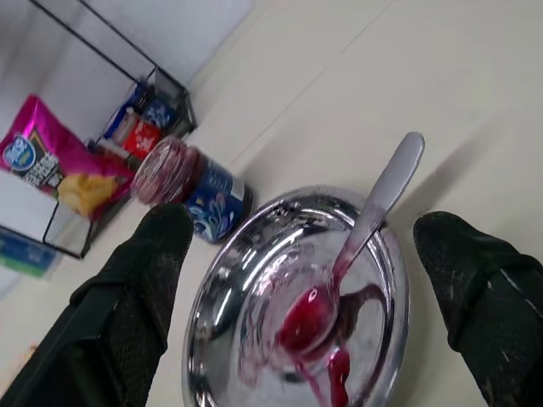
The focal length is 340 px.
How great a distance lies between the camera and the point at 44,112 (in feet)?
1.572

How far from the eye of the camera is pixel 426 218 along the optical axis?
0.099 metres

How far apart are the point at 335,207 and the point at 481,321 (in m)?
0.120

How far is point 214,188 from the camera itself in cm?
25.5

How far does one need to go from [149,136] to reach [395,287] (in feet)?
1.601

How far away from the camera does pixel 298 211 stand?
0.209 metres

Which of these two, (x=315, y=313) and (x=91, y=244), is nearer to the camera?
(x=315, y=313)

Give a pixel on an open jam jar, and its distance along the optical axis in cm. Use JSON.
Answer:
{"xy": [194, 188], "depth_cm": 24.6}

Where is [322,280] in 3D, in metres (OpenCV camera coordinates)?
(0.027, 0.041, 0.177)

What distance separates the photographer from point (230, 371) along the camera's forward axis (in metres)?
0.195

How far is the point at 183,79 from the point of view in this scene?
65.1cm

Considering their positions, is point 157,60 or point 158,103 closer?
point 158,103

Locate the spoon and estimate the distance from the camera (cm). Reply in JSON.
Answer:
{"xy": [369, 218], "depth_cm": 14.6}

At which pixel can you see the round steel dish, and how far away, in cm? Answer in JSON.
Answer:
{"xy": [209, 315], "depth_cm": 22.0}

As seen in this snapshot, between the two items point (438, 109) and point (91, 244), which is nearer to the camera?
point (438, 109)

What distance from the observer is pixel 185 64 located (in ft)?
2.098

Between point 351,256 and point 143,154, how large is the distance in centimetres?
46.6

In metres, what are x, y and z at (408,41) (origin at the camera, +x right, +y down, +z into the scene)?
(0.101, -0.119, 0.247)

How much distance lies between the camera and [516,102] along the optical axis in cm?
16.3

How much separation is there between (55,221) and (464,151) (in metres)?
0.609
